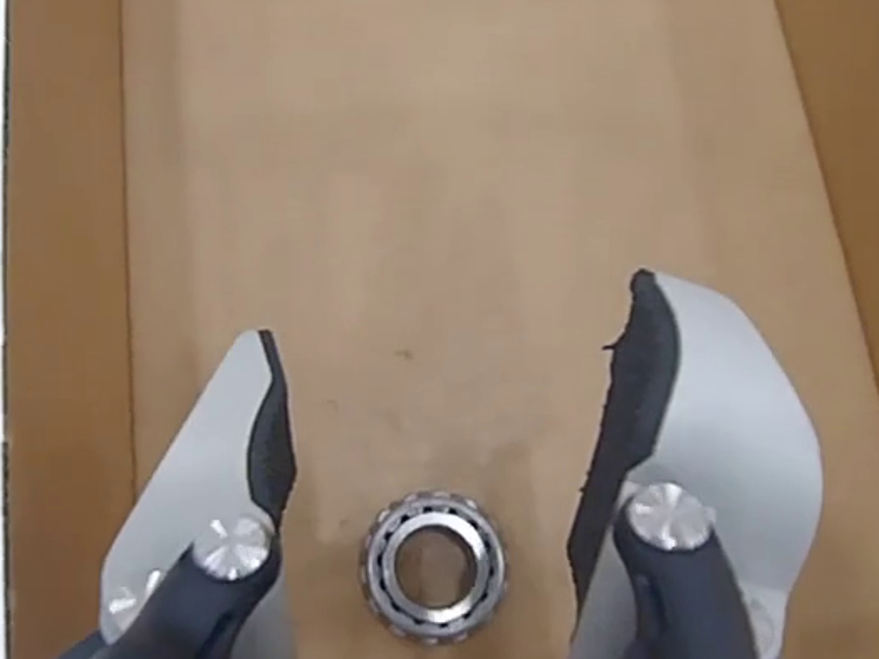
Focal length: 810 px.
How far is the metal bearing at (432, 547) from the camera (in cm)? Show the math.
Actual span ≈ 3.5 cm
Opposite edges: (432, 492), (432, 644)
Span in pixels = 644 - 492 = 152 px
Distance = focal length × actual span / span in pixels = 810 × 3.5 / 152 = 18.7 cm
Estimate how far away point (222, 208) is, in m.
0.225
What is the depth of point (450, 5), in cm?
23.8
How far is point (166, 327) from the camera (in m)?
0.217
